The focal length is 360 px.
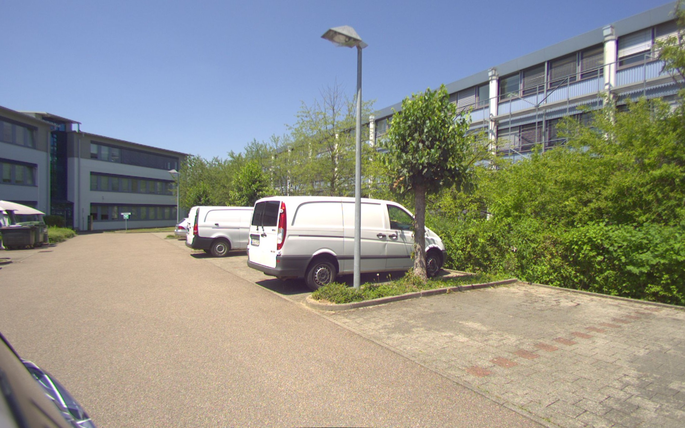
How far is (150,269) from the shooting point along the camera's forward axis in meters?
10.3

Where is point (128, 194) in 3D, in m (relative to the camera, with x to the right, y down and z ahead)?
(-24.45, -2.08, 41.67)

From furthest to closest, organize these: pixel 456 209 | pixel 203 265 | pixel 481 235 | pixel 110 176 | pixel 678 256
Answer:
pixel 110 176 > pixel 456 209 > pixel 203 265 > pixel 481 235 > pixel 678 256

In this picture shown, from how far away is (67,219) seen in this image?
35.2m

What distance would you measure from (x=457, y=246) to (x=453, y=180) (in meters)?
3.10

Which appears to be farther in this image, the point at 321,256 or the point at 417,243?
the point at 417,243

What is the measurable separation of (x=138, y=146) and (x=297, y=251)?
140 ft

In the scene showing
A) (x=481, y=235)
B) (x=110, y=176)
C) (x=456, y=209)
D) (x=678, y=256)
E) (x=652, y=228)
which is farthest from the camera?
(x=110, y=176)

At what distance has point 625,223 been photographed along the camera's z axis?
7.40m

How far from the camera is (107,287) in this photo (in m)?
7.72

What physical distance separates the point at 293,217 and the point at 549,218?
5958mm

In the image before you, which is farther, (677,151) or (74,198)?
(74,198)

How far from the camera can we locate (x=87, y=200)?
37.2 meters

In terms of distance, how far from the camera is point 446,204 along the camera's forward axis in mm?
12129

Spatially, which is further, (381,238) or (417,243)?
(417,243)

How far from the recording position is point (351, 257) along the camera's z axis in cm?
736

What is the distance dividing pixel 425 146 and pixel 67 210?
40.1 metres

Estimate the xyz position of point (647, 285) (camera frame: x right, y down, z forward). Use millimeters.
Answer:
(5532, 1260, 6342)

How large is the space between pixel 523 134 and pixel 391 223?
15955mm

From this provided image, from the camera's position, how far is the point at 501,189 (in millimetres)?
10588

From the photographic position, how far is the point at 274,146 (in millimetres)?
35466

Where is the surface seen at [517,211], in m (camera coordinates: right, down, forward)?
(5.06, -0.04, 9.99)

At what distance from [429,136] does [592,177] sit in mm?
3766
